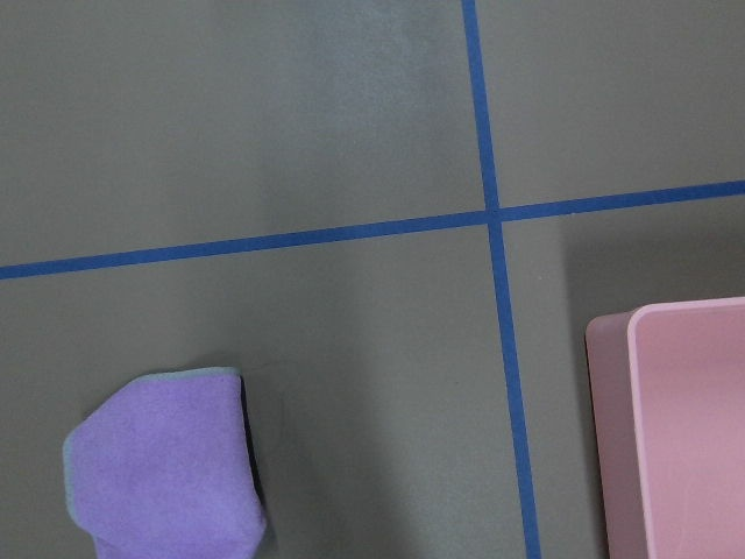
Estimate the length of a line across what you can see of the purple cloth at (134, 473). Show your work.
Real size ≈ 13.4 cm
Opposite edges: (66, 481), (248, 461)
Apparent size = √((248 − 66)² + (481 − 461)²) = 183 px
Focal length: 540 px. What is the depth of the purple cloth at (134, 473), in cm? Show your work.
Distance = focal length × real size ÷ apparent size = 540 × 13.4 ÷ 183 = 39.5 cm
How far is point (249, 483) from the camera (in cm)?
36.7
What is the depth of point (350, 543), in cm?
39.0
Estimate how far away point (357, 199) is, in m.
0.403
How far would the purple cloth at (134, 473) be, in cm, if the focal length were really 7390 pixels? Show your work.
Distance = focal length × real size ÷ apparent size = 7390 × 13.4 ÷ 183 = 541.1 cm
